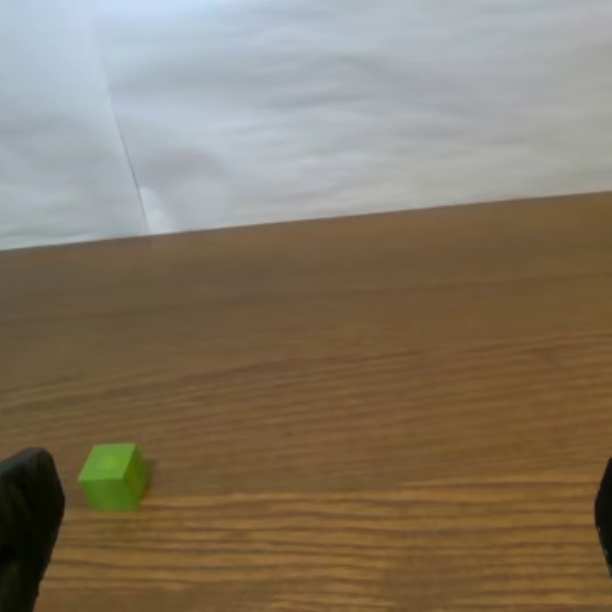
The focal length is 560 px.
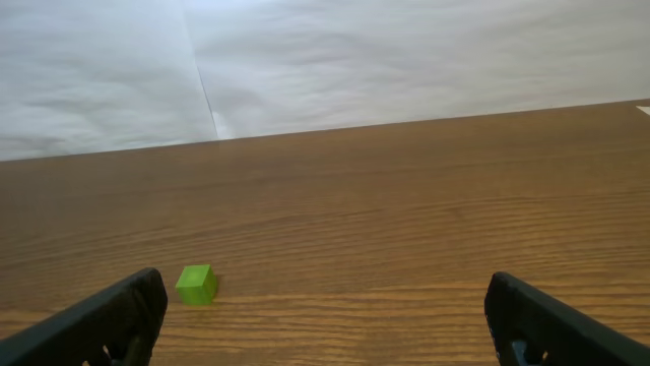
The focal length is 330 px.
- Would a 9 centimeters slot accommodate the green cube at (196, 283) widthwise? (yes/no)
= Yes.
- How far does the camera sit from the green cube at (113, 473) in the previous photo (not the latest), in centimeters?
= 31.5
